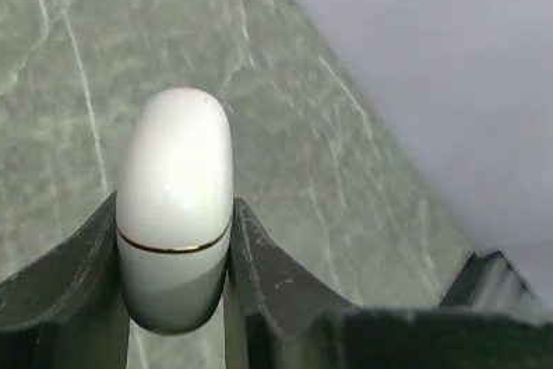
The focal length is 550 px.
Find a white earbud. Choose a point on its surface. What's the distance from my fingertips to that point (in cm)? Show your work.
Where the fingertips would meet: pixel (183, 205), depth: about 14.9 cm
White earbud: pixel (173, 192), depth: about 10.1 cm
Forward = object depth - fingertip depth = 10.1 - 14.9 = -4.8 cm
Right of the fingertips: about 0.0 cm
Down from the fingertips: about -0.8 cm
Straight-line distance = sqrt(forward^2 + right^2 + down^2) = sqrt((-4.8)^2 + 0.0^2 + (-0.8)^2) = 4.9 cm
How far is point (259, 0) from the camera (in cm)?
68.7
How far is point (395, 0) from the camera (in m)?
0.709
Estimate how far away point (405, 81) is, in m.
0.728
